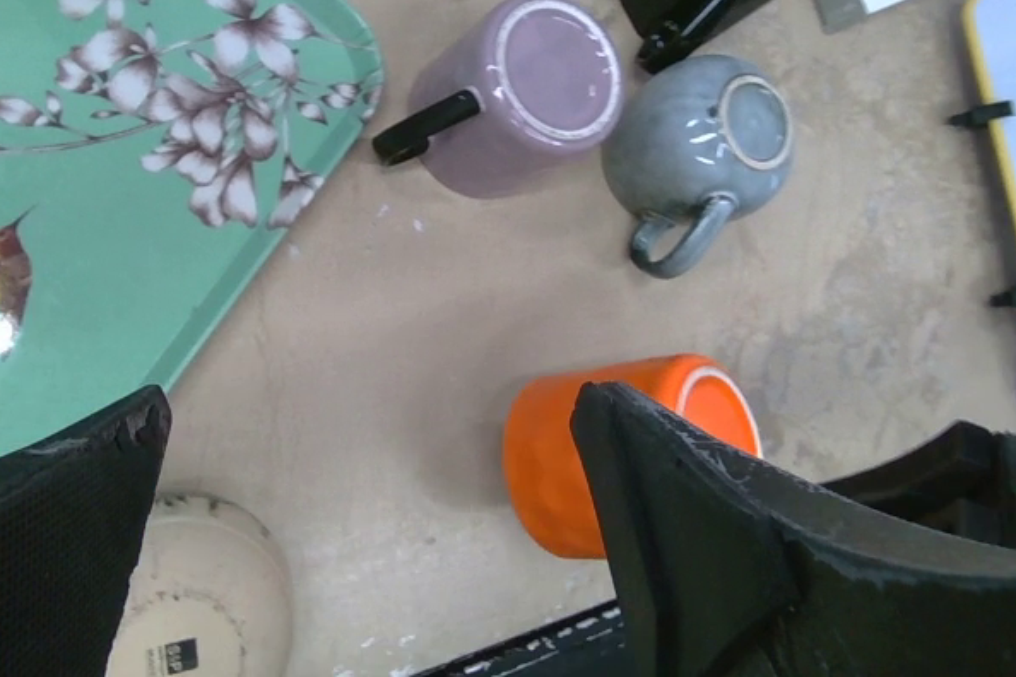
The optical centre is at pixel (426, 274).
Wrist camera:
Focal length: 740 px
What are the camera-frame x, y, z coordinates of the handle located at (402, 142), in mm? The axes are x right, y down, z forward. [-12, -64, 359]
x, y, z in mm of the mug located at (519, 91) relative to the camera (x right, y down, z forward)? [43, -84, 340]
